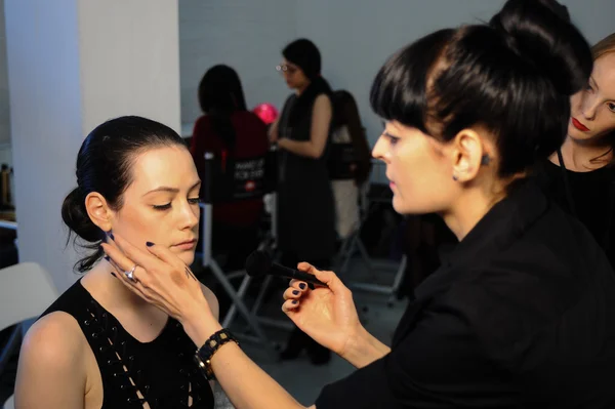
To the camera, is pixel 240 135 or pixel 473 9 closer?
pixel 240 135

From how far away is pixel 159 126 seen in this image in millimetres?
1412

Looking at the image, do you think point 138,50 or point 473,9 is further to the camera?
point 473,9

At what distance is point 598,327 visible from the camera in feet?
2.82

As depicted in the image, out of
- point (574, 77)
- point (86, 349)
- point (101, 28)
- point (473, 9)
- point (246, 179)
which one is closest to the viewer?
point (574, 77)

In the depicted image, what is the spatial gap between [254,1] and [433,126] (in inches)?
173

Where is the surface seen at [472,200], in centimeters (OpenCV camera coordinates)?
(19, 0, 93)

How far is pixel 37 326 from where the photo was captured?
127 centimetres

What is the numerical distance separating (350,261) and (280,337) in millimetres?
1361

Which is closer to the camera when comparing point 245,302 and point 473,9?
point 245,302

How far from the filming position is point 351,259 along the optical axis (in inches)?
193

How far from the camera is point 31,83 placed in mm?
2010

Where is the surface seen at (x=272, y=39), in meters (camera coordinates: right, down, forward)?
(-0.24, -1.10, 5.24)

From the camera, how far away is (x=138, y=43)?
1993mm

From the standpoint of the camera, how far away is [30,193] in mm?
2080

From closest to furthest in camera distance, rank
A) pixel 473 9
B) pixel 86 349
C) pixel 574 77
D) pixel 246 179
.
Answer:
pixel 574 77 < pixel 86 349 < pixel 246 179 < pixel 473 9

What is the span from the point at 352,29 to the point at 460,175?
4.62 m

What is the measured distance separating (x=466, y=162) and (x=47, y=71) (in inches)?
54.8

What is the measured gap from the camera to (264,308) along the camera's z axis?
397cm

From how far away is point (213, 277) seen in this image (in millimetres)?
3912

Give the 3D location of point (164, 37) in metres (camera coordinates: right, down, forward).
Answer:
(-0.37, -0.44, 2.05)

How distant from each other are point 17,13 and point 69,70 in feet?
0.77

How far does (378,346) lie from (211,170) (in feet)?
6.10
